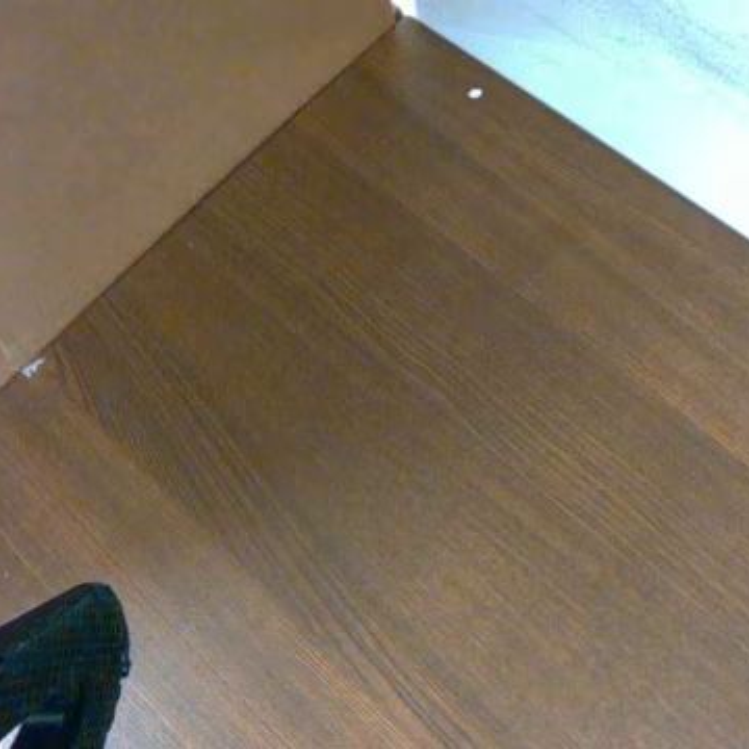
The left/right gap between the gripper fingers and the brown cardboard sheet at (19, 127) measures 10.3 inches left.
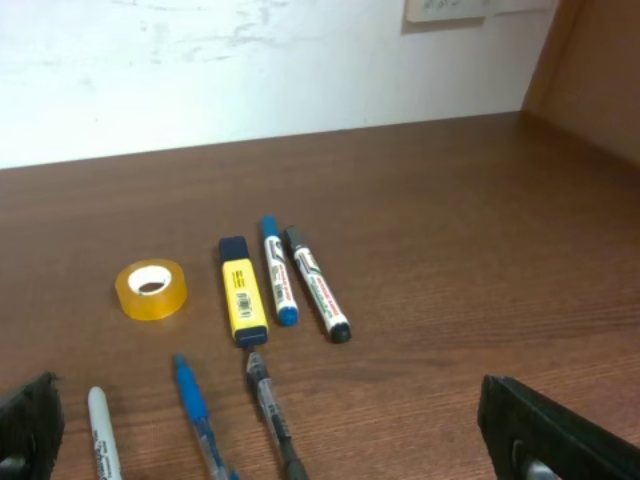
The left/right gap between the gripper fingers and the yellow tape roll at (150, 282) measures 4.1 inches left.
